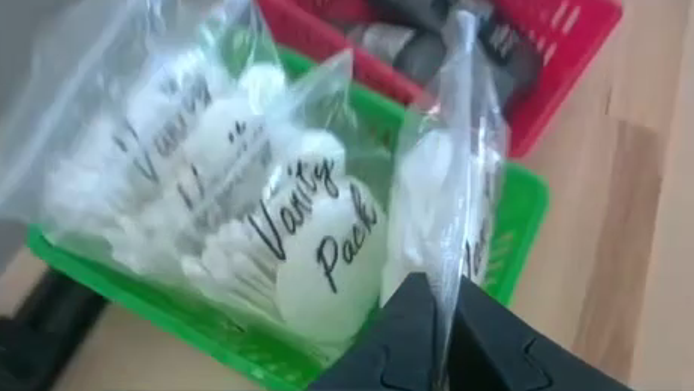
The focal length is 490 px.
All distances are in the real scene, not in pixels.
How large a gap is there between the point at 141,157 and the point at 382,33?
13.9 cm

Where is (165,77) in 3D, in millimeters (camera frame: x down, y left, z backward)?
(-37, 58, -163)

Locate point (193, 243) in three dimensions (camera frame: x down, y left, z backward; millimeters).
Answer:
(15, 48, -159)

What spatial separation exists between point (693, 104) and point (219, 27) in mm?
279

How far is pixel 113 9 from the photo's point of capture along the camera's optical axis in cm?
16.4

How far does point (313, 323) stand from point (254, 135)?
0.215ft

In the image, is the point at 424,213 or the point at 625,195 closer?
the point at 424,213

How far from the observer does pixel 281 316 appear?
0.156 meters

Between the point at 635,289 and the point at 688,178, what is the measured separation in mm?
81

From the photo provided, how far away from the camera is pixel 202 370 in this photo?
0.208m

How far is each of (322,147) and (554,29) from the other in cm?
16.0

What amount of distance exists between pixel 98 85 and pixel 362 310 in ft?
0.360

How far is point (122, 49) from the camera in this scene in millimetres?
164

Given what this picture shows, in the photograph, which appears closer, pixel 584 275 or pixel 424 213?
pixel 424 213

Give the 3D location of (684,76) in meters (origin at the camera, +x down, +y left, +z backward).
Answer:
(-0.076, -0.215, -0.292)

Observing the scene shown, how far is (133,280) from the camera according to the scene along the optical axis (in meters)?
0.167

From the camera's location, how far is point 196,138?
0.540ft

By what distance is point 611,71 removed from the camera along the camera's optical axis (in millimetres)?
291

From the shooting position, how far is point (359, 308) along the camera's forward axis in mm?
162

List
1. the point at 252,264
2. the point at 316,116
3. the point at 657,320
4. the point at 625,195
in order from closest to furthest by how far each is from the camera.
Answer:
the point at 252,264, the point at 316,116, the point at 657,320, the point at 625,195

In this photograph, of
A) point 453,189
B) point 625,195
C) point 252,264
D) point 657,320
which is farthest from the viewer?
point 625,195

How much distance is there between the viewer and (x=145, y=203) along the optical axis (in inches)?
6.34

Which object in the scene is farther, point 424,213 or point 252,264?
point 252,264
